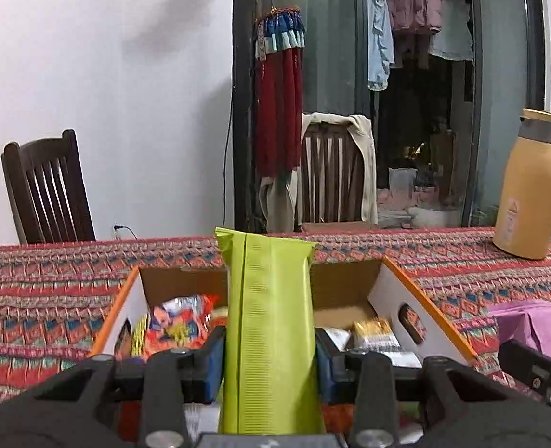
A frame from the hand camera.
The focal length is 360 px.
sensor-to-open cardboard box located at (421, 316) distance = 1.2 ft
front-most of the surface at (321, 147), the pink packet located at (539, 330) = the pink packet located at (539, 330)
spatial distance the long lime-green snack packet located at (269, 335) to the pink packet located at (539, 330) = 0.5 ft
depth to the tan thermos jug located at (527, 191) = 2.0 ft
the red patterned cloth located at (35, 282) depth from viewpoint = 1.7 ft
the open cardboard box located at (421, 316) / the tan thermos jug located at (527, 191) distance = 1.5 ft
